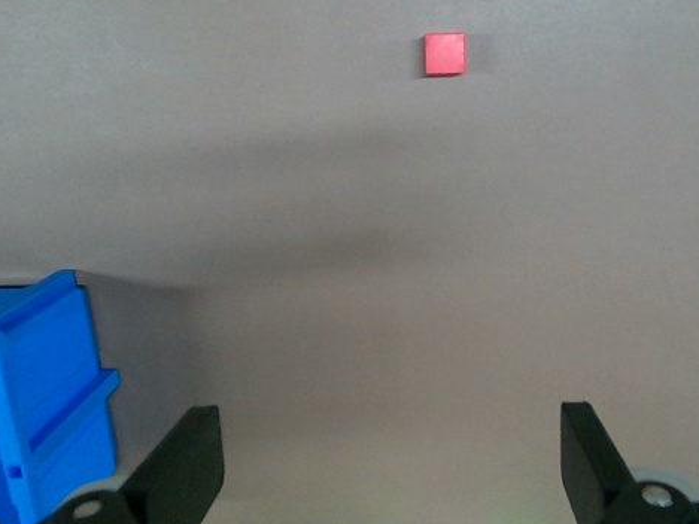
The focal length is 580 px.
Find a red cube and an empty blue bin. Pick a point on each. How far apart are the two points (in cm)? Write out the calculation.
Red cube: at (446, 54), depth ≈ 50.8 cm
Empty blue bin: at (39, 353), depth ≈ 52.0 cm
Difference across the image ≈ 45.7 cm
Depth difference = 52.0 − 50.8 = 1.2 cm
Straight-line distance = √(difference across the image² + depth difference²) = √(45.7² + 1.2²) = 45.7 cm
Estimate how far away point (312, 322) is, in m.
0.60
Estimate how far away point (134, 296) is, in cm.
60.3
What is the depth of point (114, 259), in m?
0.59
